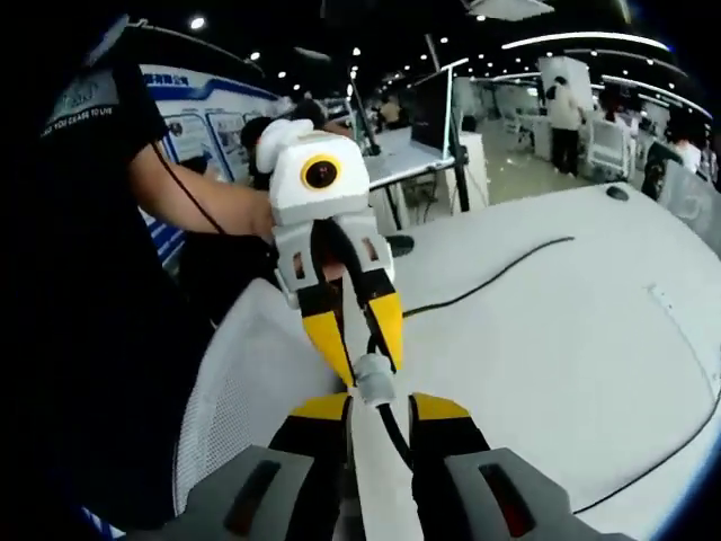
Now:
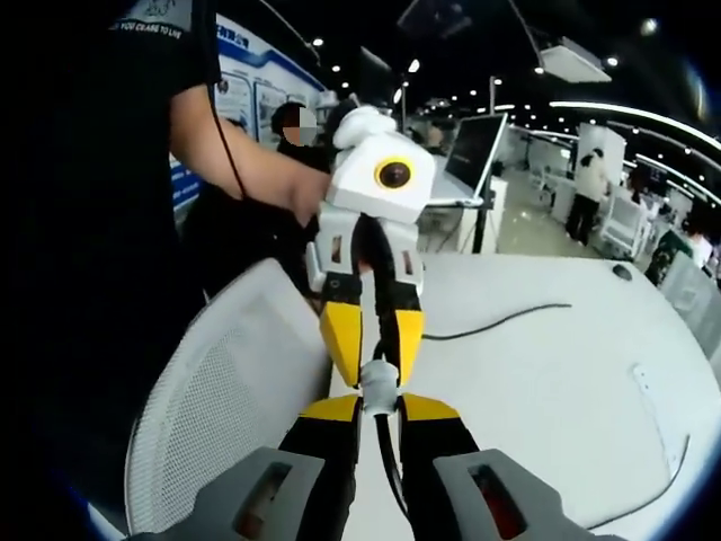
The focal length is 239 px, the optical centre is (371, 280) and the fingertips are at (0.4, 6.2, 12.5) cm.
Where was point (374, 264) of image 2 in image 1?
[344, 260]
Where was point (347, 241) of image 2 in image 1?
[306, 254]
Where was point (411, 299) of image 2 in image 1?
[382, 284]
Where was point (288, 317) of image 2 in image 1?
[291, 329]
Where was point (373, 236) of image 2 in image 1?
[333, 236]
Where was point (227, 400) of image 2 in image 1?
[250, 427]
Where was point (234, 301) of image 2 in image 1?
[236, 329]
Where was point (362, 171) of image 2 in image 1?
[291, 183]
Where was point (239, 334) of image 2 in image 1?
[249, 357]
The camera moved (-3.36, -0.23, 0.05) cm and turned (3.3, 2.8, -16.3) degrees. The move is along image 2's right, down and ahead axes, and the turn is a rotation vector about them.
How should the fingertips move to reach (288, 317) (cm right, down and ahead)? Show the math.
Match in image 1: (291, 329)
Lens distortion: too large to triangulate
Depth by eye: about 32.7 cm
Right of the camera: about -11.9 cm
Down from the camera: about 5.4 cm
From the fingertips = (right, down, depth) - fingertips = (-11.9, 5.4, 32.7) - (0.4, 6.2, 12.5) = (-12.3, -0.8, 20.2) cm
Would the fingertips close on that exact spot? no
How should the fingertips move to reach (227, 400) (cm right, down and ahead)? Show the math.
Match in image 1: (250, 427)
Lens distortion: too large to triangulate
Depth by eye: about 19.9 cm
Right of the camera: about -15.6 cm
Down from the camera: about 13.0 cm
From the fingertips = (right, down, depth) - fingertips = (-15.6, 13.0, 19.9) - (0.4, 6.2, 12.5) = (-16.0, 6.8, 7.4) cm
Would the fingertips close on that exact spot? no
